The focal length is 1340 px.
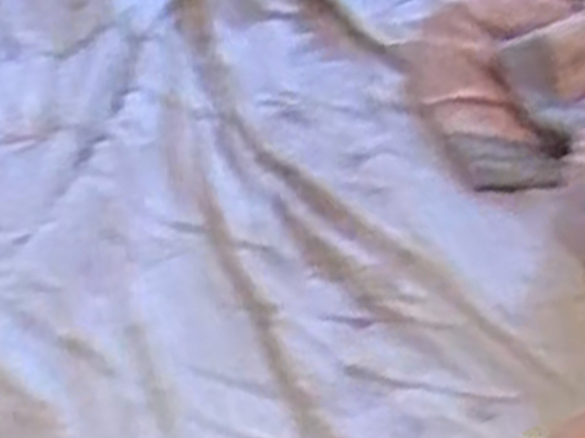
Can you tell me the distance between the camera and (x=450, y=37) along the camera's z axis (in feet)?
4.655

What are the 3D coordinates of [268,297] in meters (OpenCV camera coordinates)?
(-0.022, 0.071, 1.218)

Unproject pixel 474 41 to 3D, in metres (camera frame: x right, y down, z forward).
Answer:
(0.190, -0.186, 1.416)

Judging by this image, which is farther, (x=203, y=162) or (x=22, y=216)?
(x=203, y=162)

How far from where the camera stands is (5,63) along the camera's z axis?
1.385 metres

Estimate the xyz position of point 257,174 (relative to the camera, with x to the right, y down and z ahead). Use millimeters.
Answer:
(-35, -44, 1327)

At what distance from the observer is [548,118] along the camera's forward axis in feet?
4.393

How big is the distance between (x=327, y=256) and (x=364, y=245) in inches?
1.57

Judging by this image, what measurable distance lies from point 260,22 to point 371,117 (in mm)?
199

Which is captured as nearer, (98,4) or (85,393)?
(85,393)

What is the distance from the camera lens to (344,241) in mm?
1277

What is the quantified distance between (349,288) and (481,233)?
0.145 m

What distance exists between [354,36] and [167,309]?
482mm

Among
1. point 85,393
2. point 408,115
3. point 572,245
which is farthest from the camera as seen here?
point 408,115

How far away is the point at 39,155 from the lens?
1.270 meters

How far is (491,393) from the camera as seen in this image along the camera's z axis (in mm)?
1164

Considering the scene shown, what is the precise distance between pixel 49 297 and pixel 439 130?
0.444m

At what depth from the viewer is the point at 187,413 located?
1.109 meters

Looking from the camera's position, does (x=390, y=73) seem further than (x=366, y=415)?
Yes

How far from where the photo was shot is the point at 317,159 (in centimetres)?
135.7

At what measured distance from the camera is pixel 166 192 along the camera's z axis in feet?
4.198

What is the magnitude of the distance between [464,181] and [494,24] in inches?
7.62

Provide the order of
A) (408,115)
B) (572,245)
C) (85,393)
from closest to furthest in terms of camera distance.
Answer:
(85,393) < (572,245) < (408,115)
